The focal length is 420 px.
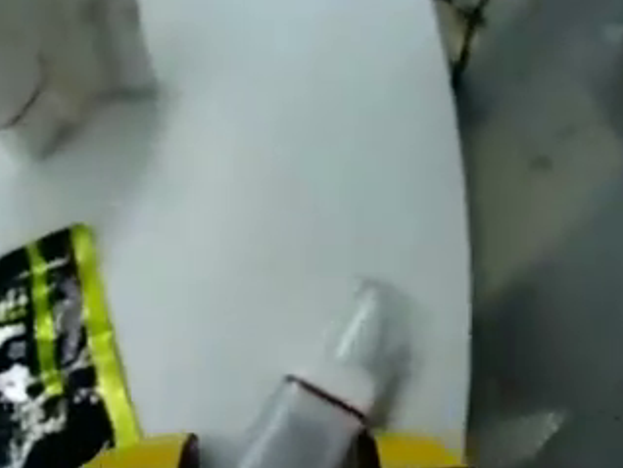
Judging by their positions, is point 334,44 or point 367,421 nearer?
point 367,421

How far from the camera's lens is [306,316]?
0.15 meters

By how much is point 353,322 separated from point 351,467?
49 mm

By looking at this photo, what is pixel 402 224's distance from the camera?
0.18 metres

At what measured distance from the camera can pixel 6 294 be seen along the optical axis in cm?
14.2

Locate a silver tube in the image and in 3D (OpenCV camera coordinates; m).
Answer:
(287, 465), at (-0.005, 0.060, 0.097)

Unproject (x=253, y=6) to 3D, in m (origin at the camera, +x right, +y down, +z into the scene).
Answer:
(-0.040, -0.178, 0.288)

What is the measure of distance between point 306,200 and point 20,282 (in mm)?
132

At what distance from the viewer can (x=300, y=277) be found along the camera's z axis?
16.1cm

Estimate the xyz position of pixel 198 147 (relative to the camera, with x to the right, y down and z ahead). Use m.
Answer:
(-0.055, -0.043, 0.197)

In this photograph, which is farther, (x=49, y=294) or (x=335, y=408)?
(x=49, y=294)

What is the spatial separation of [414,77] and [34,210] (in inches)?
9.01

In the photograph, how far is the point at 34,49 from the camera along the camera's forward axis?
15.7cm

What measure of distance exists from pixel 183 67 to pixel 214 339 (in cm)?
17.6

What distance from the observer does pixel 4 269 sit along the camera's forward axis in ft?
0.49

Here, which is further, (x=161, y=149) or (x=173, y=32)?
(x=173, y=32)

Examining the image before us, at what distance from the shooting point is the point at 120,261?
159 mm

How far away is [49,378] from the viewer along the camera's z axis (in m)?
0.12
